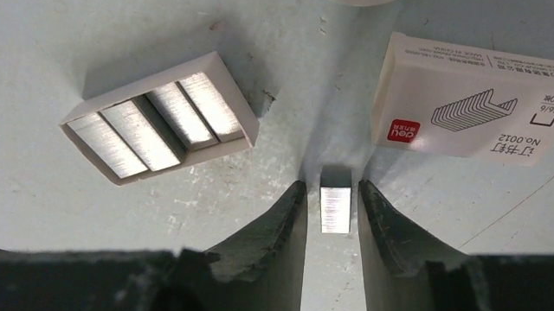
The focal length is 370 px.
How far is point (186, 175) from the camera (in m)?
0.148
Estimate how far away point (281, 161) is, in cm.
14.2
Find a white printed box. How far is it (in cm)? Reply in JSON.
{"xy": [471, 102], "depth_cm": 10.5}
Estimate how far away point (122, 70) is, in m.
0.119
